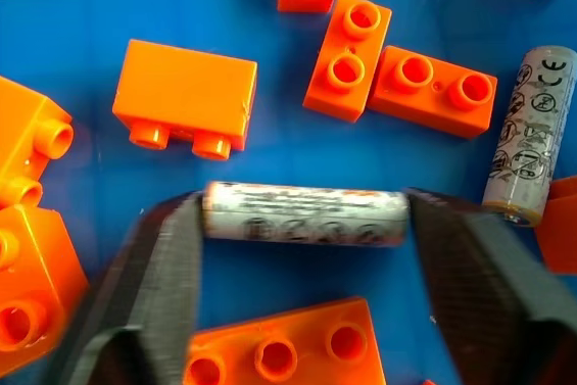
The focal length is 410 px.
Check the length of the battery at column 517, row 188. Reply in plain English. Maybe 2.0 inches.
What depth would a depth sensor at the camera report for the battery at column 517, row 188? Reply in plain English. Around 4.1 inches.
